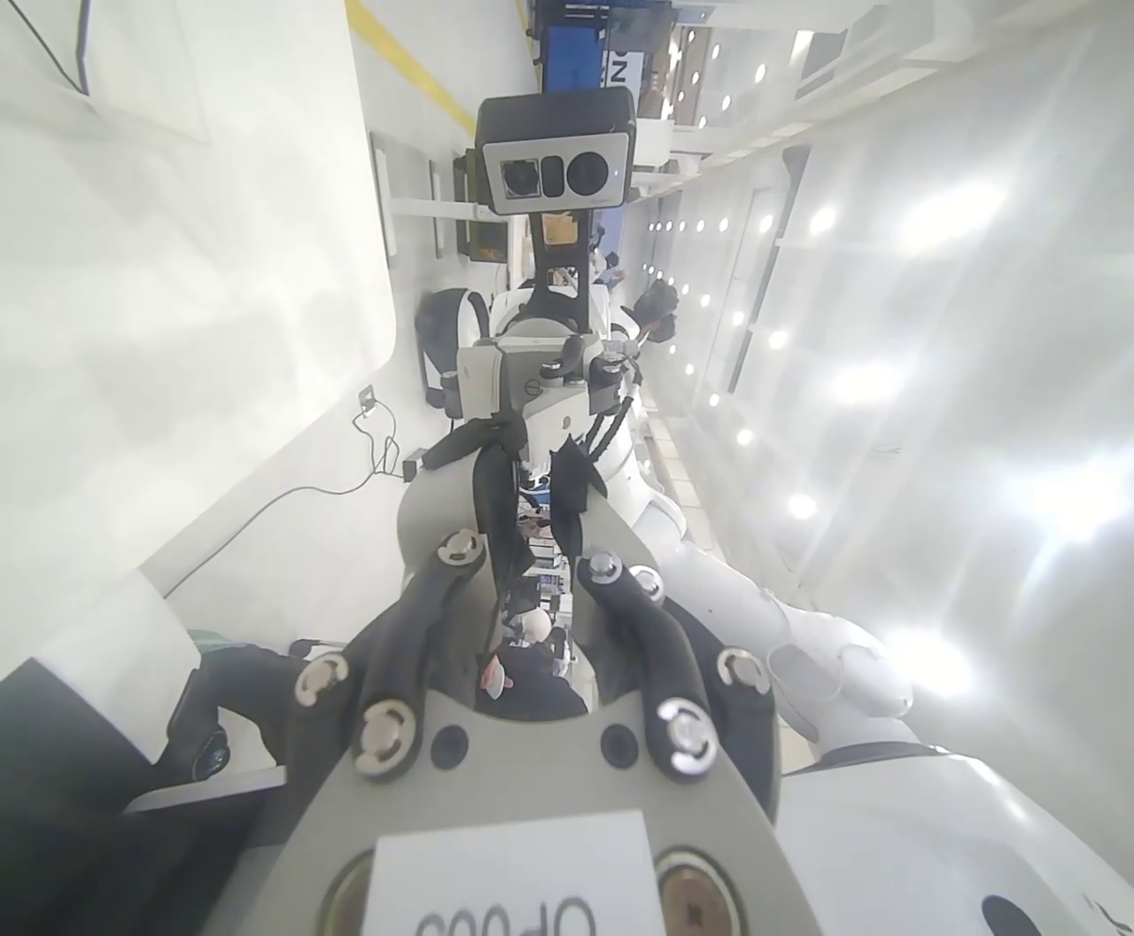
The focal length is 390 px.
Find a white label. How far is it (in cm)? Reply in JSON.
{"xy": [580, 876], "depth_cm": 4.6}
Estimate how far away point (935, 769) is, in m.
0.320
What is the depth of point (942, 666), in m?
3.282
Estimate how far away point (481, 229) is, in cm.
265.9
